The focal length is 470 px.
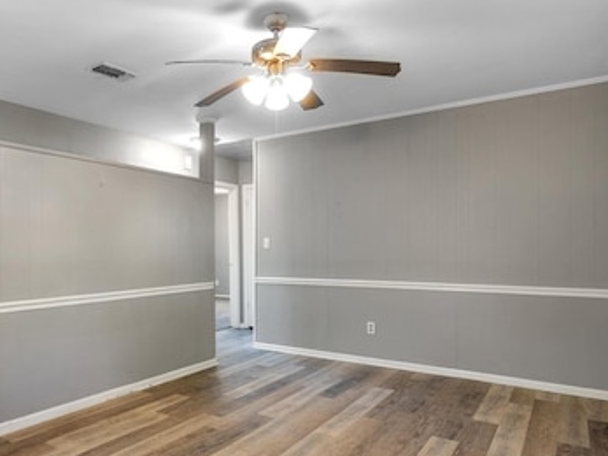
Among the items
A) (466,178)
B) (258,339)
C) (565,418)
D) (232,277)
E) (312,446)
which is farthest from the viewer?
(232,277)

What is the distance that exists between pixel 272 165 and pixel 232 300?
8.39 ft

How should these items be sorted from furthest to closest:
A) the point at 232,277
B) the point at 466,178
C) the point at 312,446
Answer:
the point at 232,277 > the point at 466,178 > the point at 312,446

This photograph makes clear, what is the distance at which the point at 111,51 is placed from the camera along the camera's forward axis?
10.1 feet

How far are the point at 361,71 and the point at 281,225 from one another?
2.95 meters

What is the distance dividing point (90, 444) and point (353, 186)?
3581 millimetres

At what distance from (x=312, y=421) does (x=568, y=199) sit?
2792 millimetres

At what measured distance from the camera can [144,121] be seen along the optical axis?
190 inches

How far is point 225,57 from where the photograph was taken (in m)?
3.33

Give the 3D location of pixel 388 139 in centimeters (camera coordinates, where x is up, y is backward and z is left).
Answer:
(87, -508, -77)

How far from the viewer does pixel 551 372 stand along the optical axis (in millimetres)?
4408

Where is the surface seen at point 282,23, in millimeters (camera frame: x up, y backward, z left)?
(1146, -2775, 149)

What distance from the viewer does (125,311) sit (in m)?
3.73

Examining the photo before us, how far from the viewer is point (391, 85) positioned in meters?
4.16

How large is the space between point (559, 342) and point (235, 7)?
369cm

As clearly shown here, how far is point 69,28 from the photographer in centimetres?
273

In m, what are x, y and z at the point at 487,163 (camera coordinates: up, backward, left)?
(0.55, -4.69, -1.55)

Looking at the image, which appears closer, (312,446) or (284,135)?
(312,446)

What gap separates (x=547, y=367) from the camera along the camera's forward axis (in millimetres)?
4422

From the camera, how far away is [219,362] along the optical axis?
16.1ft

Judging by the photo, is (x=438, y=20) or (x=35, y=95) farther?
(x=35, y=95)

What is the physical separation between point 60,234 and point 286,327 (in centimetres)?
299

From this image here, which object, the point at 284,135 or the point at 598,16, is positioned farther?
the point at 284,135
